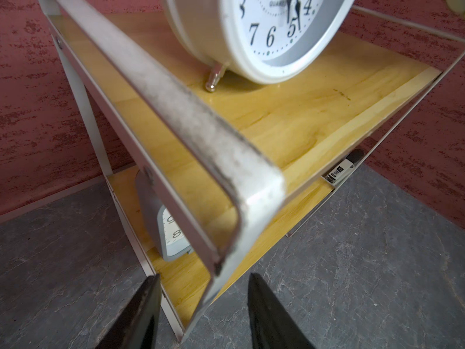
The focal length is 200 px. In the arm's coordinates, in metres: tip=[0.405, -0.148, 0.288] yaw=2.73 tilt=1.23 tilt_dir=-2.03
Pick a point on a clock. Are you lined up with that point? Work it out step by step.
Clock: at (262, 38)
Spot straight below the gripper: (203, 283)
Offset right in the image ≈ 0.020 m
Offset up in the image ≈ 0.075 m
Image right, in the arm's axes = (cos(yaw), sin(yaw)) = (cos(2.73), sin(2.73)) = (-0.916, 0.400)
Image up, in the arm's axes = (-sin(yaw), cos(yaw)) = (-0.400, -0.916)
Move = offset right × image right + offset up × image up = 0.020 × (-0.916, 0.400) + 0.075 × (-0.400, -0.916) = (-0.048, -0.061) m
Goal = tip + move = (0.405, -0.148) + (-0.048, -0.061) = (0.357, -0.209) m
Distance to move = √((-0.048)² + (-0.061)²) = 0.078 m
Lined up (within 0.02 m)? 0.078 ≥ 0.02, so no
